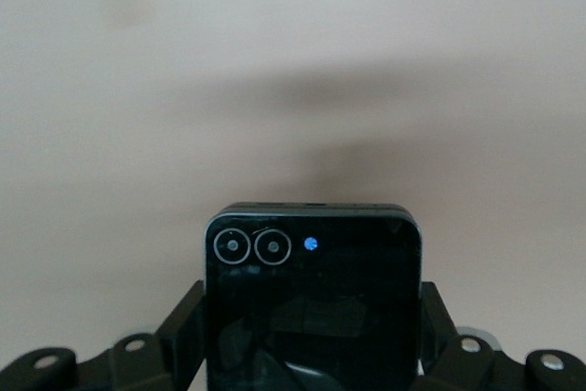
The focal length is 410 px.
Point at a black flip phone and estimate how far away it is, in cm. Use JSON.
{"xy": [314, 282], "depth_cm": 13.8}
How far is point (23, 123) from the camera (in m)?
0.293
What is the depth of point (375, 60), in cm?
29.2
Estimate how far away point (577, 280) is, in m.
0.353
